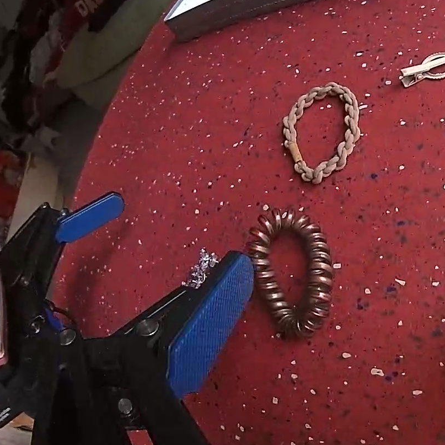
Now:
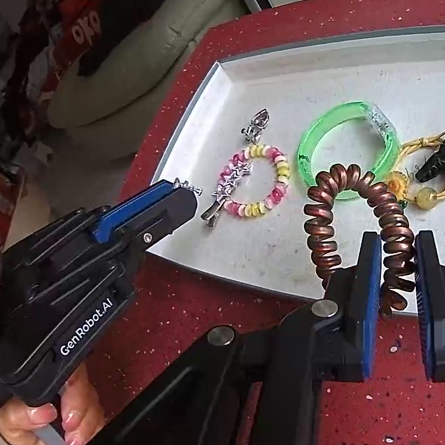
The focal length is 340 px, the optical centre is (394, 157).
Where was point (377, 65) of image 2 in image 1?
out of view
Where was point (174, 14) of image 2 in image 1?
out of view
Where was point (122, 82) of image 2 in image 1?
[133, 27]
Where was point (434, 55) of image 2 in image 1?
out of view
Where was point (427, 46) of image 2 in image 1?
out of view
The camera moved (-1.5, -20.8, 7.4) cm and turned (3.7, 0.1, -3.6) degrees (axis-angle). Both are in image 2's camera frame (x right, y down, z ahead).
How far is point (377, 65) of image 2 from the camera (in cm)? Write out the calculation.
Match in image 1: out of view, so can't triangulate
Depth by eye ~ 29.0 cm
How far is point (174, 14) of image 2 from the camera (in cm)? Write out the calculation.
Match in image 1: out of view, so can't triangulate
Depth by eye ~ 72.0 cm
